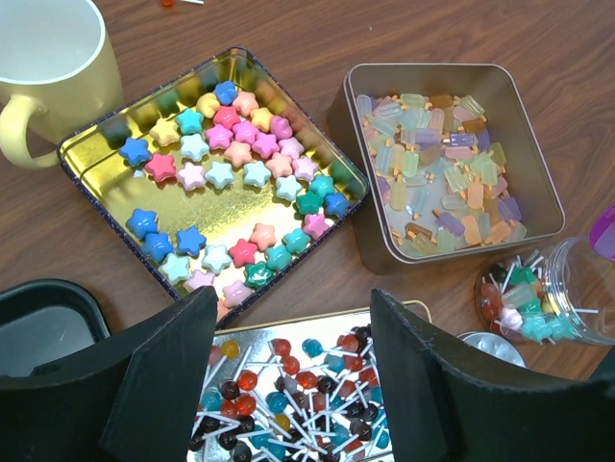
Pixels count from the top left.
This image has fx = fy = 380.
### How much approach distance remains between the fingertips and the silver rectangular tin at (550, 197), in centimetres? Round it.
18 centimeters.

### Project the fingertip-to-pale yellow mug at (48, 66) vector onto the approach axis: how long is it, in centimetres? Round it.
17 centimeters.

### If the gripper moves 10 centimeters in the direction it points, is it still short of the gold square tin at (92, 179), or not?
Yep.

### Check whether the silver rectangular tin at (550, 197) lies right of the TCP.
Yep.

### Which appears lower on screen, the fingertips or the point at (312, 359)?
The point at (312, 359).

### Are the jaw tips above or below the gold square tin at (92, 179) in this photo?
Below.

